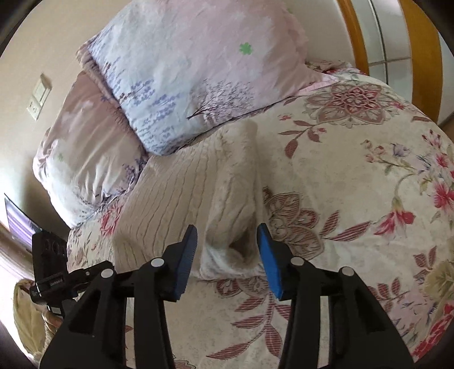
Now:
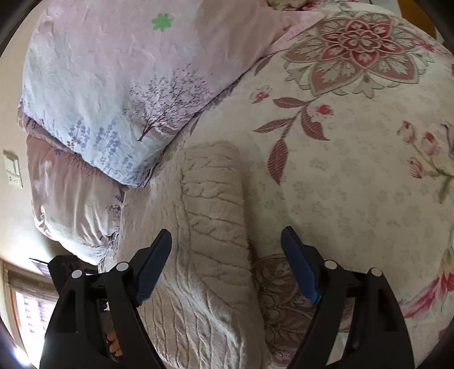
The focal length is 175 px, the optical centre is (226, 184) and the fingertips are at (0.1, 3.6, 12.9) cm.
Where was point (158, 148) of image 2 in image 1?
[197, 130]
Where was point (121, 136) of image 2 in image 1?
[176, 108]
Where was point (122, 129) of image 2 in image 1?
[181, 103]
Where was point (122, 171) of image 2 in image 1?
[157, 138]
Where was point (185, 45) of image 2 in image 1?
[252, 70]
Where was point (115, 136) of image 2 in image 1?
[172, 106]
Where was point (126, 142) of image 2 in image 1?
[177, 115]
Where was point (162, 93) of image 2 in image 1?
[223, 92]
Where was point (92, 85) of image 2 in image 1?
[179, 61]
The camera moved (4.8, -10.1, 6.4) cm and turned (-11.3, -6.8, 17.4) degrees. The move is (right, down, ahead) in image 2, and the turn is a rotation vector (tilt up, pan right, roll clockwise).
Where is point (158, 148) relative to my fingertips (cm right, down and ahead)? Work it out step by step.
Same point in image 1: (197, 130)
Lens distortion: small
Corrected for the turn = (197, 130) rotated by (11.3, 6.8, -17.4) degrees = (195, 100)
Shift in y = 100 − 148 = -48 px
Pixels from centre = 100 − 184 = -84 px
Depth = (focal length × move down − pixels from centre × move ahead) ÷ shift = (175 × (-10.1) − (-84) × 6.4) ÷ (-48) = (-1767.5 − (-537.6)) ÷ (-48) = -1229.9 ÷ (-48) = 25.6 cm
Right of the camera ≈ -10.7 cm
Down from the camera ≈ -5.8 cm
From the fingertips = (right, down, depth) − fingertips = (-10.7, -5.8, 25.6) − (0.1, 3.6, 12.9) = (-10.8, -9.4, 12.7) cm
Would the fingertips close on that exact spot? no
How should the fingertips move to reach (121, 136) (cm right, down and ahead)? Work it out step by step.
Same point in image 1: (176, 108)
Lens distortion: significant, but it mostly cancels in the depth
Corrected for the turn = (176, 108) rotated by (11.3, 6.8, -17.4) degrees = (167, 84)
Shift in y = 84 − 136 = -52 px
Pixels from centre = 84 − 184 = -100 px
Depth = (focal length × move down − pixels from centre × move ahead) ÷ shift = (175 × (-10.1) − (-100) × 6.4) ÷ (-52) = (-1767.5 − (-640)) ÷ (-52) = -1127.5 ÷ (-52) = 21.7 cm
Right of the camera ≈ -15.6 cm
Down from the camera ≈ -7.1 cm
From the fingertips = (right, down, depth) − fingertips = (-15.6, -7.1, 21.7) − (0.1, 3.6, 12.9) = (-15.7, -10.7, 8.8) cm
Would the fingertips close on that exact spot? no
